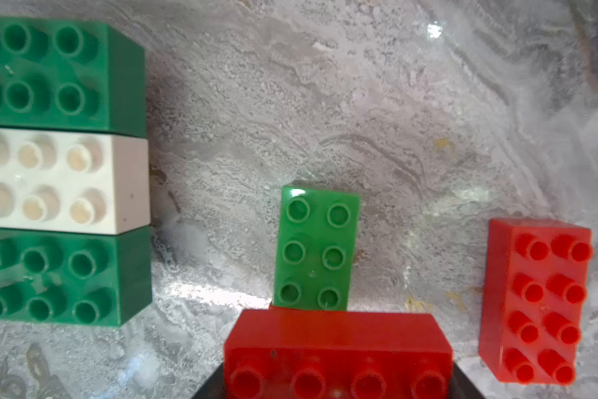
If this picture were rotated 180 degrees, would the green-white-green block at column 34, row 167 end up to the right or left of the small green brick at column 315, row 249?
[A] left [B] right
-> B
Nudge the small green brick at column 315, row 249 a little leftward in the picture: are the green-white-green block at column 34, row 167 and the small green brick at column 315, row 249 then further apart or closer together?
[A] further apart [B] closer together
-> B
